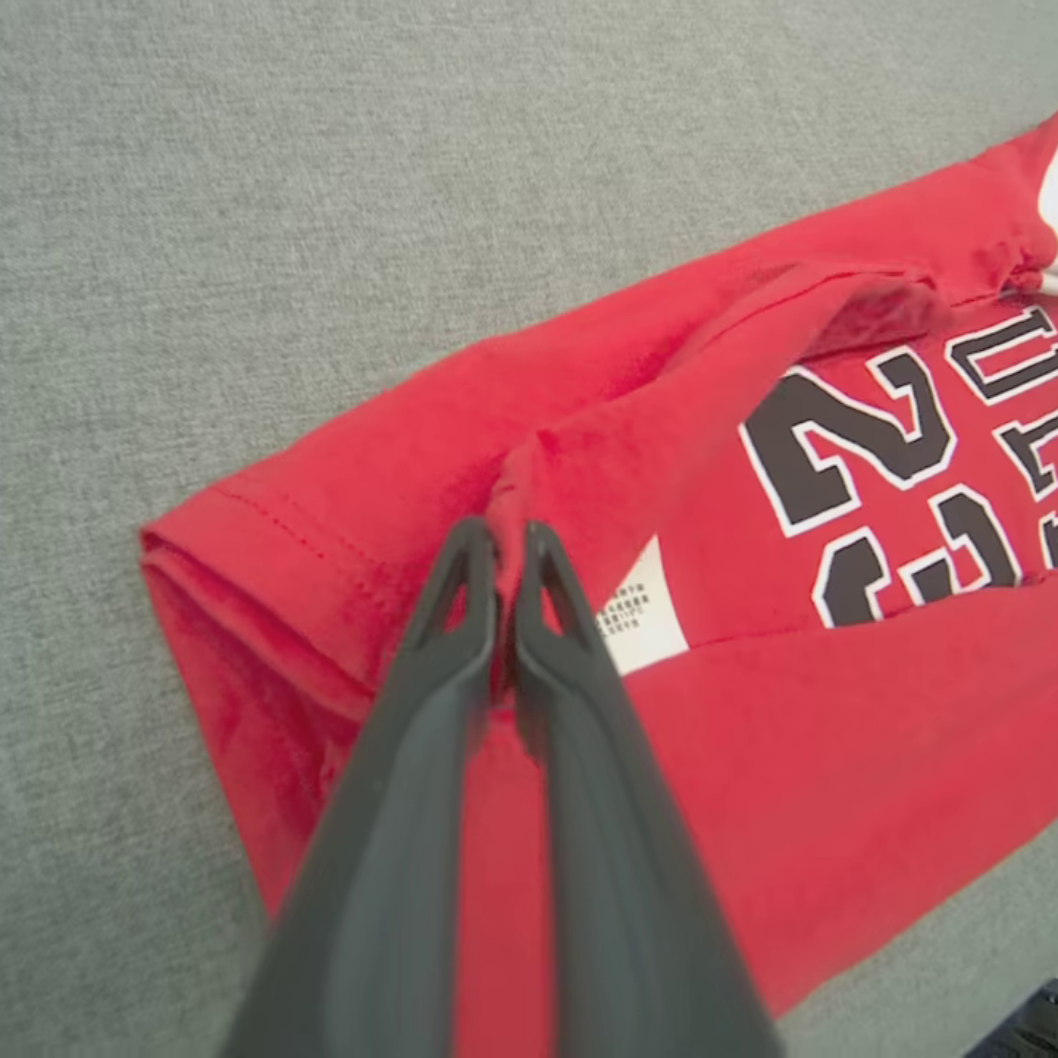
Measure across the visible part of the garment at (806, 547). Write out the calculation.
Actual span ≈ 17.7 cm
Endpoints: (692, 262), (946, 895)
Apparent span = √((946 - 692)² + (895 - 262)²) = 682 px
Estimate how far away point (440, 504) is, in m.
0.145
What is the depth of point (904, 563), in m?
0.196
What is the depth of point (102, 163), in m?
0.158
